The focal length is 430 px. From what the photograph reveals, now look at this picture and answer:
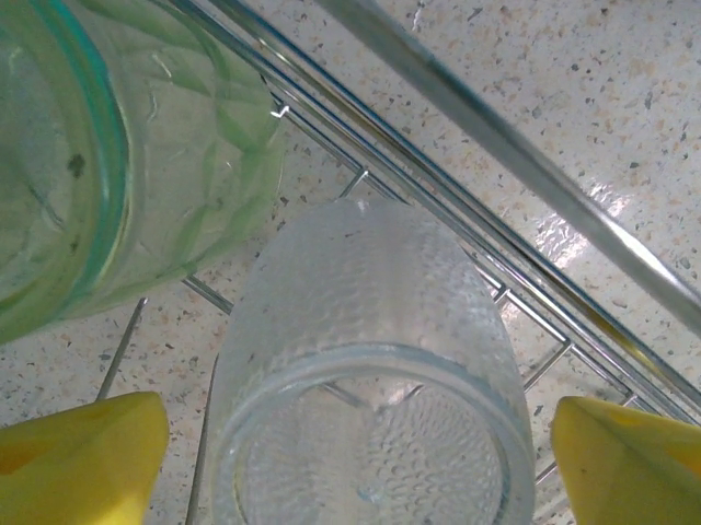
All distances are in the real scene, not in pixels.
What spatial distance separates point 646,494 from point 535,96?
4.81 inches

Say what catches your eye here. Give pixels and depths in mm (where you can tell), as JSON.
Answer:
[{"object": "clear cup", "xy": [372, 361]}, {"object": "green cup", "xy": [99, 165], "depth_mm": 53}]

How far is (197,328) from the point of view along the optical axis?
17.5 centimetres

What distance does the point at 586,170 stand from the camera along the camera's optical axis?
14.9 centimetres

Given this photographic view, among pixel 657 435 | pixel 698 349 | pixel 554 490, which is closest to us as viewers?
pixel 657 435

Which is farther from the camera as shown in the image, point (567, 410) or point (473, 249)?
point (473, 249)

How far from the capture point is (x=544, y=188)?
15.2 centimetres

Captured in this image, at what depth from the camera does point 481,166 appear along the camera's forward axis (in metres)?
0.151

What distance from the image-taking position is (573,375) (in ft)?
0.567

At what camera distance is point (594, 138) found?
0.146 meters

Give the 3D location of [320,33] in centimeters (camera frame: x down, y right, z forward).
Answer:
(-7.6, -1.0, 14.1)

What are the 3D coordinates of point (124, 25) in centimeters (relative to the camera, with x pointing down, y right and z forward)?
(-3.3, -3.2, 6.0)

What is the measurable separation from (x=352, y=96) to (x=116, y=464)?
4.88 inches

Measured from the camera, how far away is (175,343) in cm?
17.7

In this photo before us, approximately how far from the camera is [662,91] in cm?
14.1

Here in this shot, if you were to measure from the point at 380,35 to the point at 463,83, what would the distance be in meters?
0.032

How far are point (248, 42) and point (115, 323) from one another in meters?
0.122

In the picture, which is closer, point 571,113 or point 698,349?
point 571,113
